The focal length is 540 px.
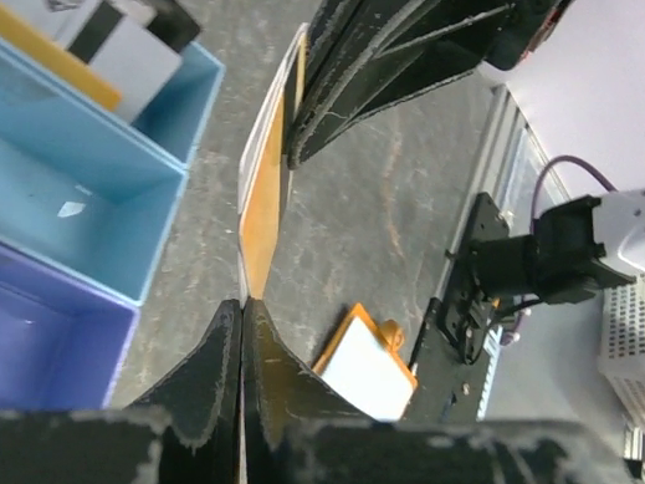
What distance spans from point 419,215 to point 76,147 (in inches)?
14.87

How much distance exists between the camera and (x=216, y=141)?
0.38 metres

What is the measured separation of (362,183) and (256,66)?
145 millimetres

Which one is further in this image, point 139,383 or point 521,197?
point 521,197

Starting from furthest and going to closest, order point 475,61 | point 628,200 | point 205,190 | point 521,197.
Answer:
point 521,197, point 628,200, point 205,190, point 475,61

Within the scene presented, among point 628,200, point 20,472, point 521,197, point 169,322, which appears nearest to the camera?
point 20,472

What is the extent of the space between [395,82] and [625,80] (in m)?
0.67

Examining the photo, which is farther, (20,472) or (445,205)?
(445,205)

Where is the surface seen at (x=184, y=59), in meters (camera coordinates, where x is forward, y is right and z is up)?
(0.291, -0.077, 0.102)

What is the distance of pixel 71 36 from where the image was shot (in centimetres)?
24.6

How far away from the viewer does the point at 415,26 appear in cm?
15.5

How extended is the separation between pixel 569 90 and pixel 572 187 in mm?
168

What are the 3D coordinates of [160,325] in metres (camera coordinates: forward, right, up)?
(0.321, -0.100, -0.051)

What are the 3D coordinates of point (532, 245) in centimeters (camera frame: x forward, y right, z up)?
(56.8, 20.6, -0.4)

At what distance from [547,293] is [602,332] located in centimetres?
39.3

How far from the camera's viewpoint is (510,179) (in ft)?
2.43

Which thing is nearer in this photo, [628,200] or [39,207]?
[39,207]

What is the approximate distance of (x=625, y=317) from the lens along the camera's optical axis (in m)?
0.85

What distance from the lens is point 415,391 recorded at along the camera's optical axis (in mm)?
506

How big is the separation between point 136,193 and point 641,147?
732 mm

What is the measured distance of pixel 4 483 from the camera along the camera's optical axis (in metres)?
0.03

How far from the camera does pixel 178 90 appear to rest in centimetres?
30.6

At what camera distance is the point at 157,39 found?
258 mm
